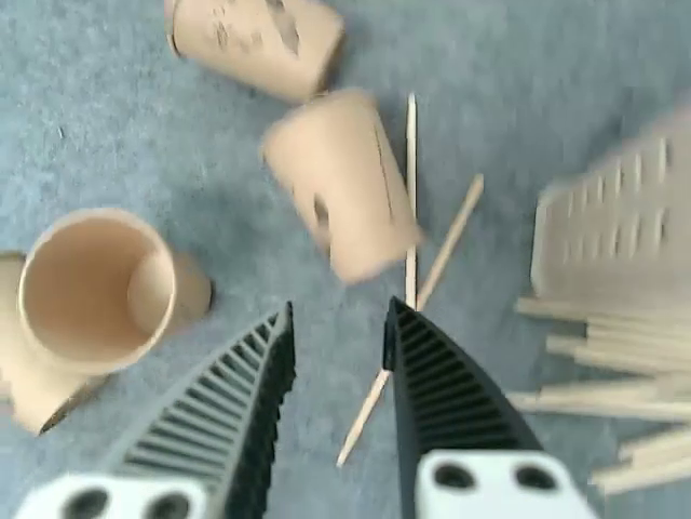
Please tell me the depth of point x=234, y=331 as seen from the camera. 30.6 cm.
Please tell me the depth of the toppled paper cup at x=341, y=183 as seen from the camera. 25.0 cm.
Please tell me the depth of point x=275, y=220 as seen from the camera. 31.3 cm.
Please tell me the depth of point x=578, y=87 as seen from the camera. 31.9 cm.
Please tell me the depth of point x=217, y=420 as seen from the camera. 9.1 cm.
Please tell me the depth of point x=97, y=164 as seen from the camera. 32.3 cm.
